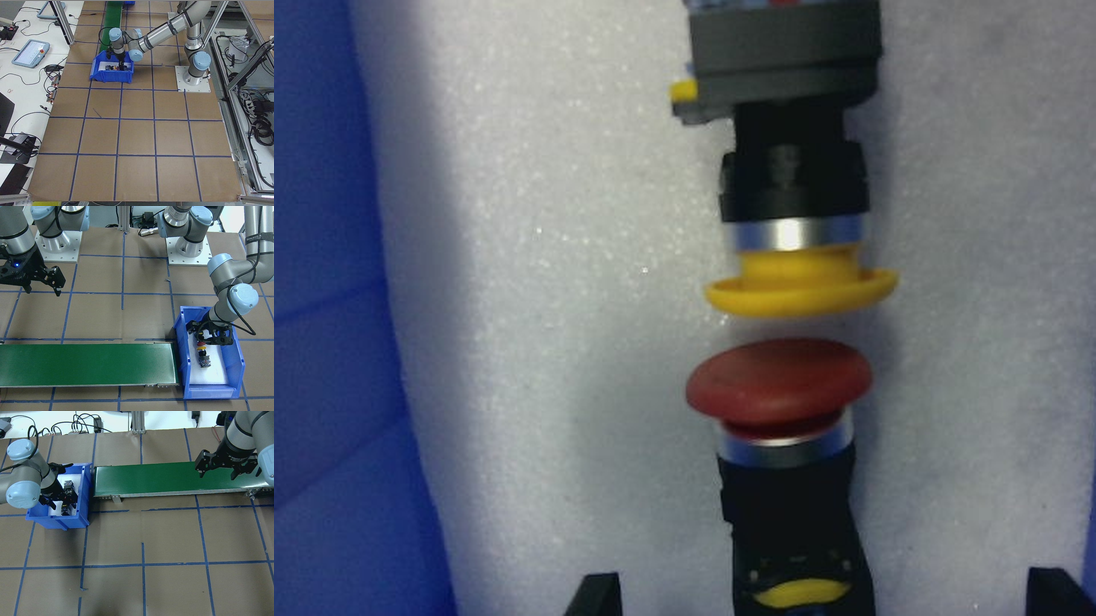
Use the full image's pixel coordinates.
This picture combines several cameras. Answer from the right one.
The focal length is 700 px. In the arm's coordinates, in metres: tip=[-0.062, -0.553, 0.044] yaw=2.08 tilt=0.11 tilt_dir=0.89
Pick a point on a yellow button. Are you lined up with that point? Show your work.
Yellow button: pixel (801, 288)
Where the gripper would land: (818, 593)
Offset right in the picture ~ -0.003 m
Offset up in the picture ~ 0.072 m
Picture right, in the arm's axes = (cos(yaw), sin(yaw)) = (cos(2.08), sin(2.08)) = (-0.487, 0.873)
Picture up, in the arm's axes = (-sin(yaw), cos(yaw)) = (-0.873, -0.487)
Move = offset right * picture right + offset up * picture up = -0.003 * (-0.487, 0.873) + 0.072 * (-0.873, -0.487) = (-0.061, -0.038) m
New position = tip + move = (-0.062, -0.553) + (-0.061, -0.038) = (-0.123, -0.591) m
Distance to move = sqrt((-0.061)**2 + (-0.038)**2) = 0.072 m
Lined up (within 0.02 m)? 0.072 >= 0.02, so no
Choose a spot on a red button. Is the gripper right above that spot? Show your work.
Red button: pixel (780, 387)
Where the gripper would land: (818, 593)
Offset right in the picture ~ -0.008 m
Offset up in the picture ~ 0.053 m
Picture right, in the arm's axes = (cos(yaw), sin(yaw)) = (cos(2.08), sin(2.08)) = (-0.487, 0.873)
Picture up, in the arm's axes = (-sin(yaw), cos(yaw)) = (-0.873, -0.487)
Move = offset right * picture right + offset up * picture up = -0.008 * (-0.487, 0.873) + 0.053 * (-0.873, -0.487) = (-0.042, -0.033) m
New position = tip + move = (-0.062, -0.553) + (-0.042, -0.033) = (-0.104, -0.586) m
Distance to move = sqrt((-0.042)**2 + (-0.033)**2) = 0.053 m
Lined up (within 0.02 m)? 0.053 >= 0.02, so no
